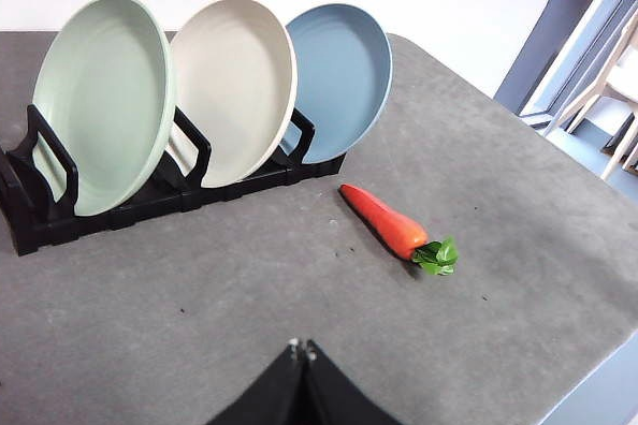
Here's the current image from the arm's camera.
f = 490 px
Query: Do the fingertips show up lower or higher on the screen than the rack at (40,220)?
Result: Lower.
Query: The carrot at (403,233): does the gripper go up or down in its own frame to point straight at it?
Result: Down.
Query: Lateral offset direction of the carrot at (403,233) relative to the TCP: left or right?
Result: Right.
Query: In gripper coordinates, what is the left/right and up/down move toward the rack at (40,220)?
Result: Left by 23.2cm, then down by 4.9cm.
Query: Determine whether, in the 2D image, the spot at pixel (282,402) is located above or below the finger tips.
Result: Below.
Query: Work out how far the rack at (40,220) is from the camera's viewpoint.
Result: 43.5cm.
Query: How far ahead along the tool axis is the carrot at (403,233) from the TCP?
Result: 42.0cm.
